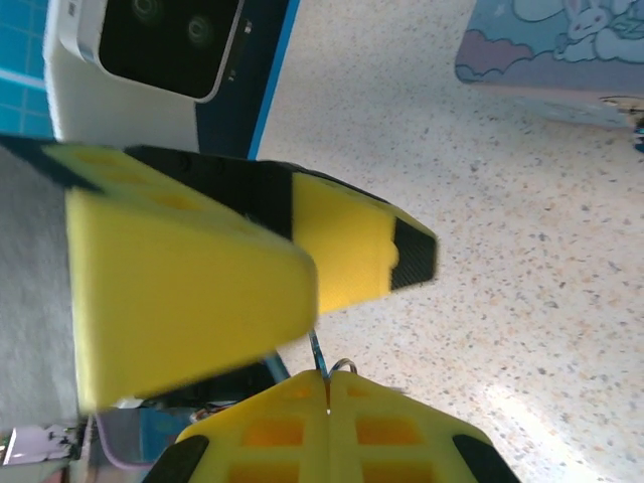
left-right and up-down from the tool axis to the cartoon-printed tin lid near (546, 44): 9 cm right / 8 cm up.
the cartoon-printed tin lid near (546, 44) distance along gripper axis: 11 cm.
